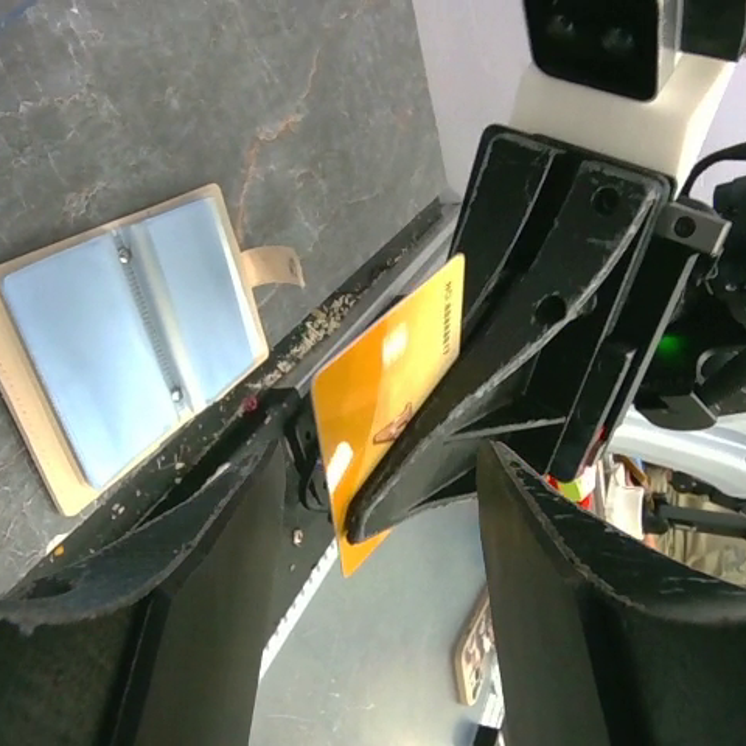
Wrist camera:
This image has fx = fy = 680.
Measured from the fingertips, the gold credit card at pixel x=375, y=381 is 0.7 inches away.
